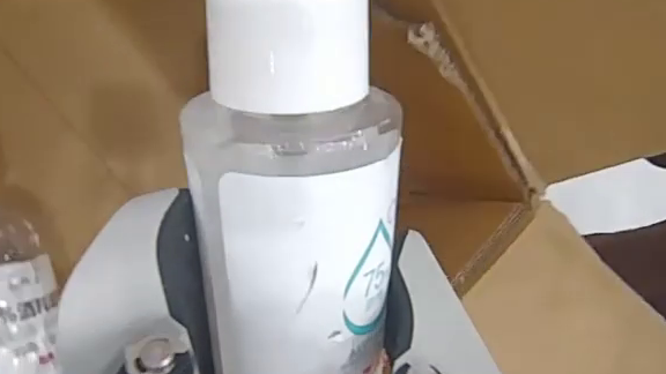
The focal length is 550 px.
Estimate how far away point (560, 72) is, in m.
0.207
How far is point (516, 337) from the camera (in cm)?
22.6
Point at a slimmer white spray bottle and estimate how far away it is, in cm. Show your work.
Position in the image: (288, 142)
Edges: (184, 141), (400, 114)
Size in pixels = √((400 − 184)² + (141 − 114)²) = 218 px
Actual size ≈ 4.1 cm
Depth = focal length × actual size ÷ size in pixels = 550 × 4.1 ÷ 218 = 10.3 cm
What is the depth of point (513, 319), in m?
0.228
